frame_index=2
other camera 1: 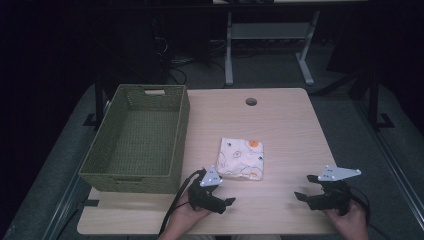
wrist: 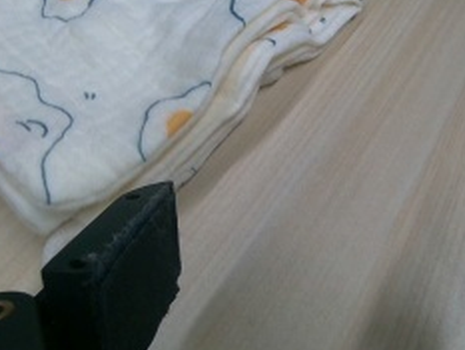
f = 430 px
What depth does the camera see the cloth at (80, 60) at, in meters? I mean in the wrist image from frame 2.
0.154m.
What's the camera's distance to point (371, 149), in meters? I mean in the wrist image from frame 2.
0.143m.
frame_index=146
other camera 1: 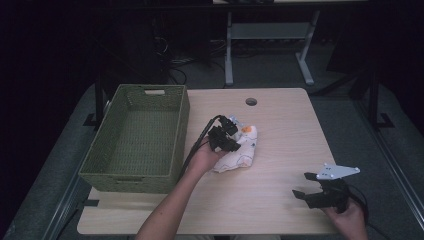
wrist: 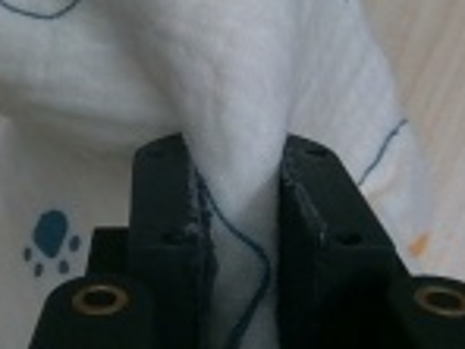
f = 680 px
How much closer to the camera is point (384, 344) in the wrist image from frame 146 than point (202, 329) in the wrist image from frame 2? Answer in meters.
0.043m.
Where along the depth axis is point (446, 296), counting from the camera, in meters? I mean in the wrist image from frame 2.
0.115m.
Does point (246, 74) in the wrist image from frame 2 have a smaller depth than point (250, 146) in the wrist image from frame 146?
No.
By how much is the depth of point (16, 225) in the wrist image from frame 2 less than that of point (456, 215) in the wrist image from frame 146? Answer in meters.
0.049m.
